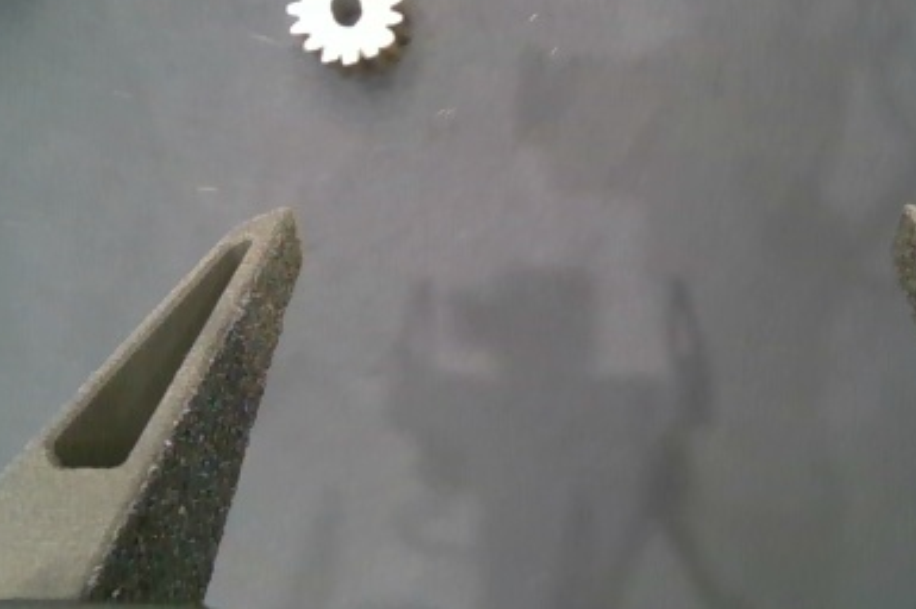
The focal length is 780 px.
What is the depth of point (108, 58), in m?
0.321
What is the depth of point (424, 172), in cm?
32.1
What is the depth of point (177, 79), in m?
0.321
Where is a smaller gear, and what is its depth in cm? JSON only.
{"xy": [348, 27], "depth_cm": 30.6}
